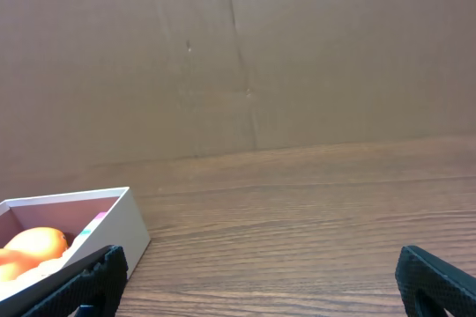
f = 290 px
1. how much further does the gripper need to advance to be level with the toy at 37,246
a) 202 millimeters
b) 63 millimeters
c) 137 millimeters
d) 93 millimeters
a
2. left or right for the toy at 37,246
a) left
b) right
a
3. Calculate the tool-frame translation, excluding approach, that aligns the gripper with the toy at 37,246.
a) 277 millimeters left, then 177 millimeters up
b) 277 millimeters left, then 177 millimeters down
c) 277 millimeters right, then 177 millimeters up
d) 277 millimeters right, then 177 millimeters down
b
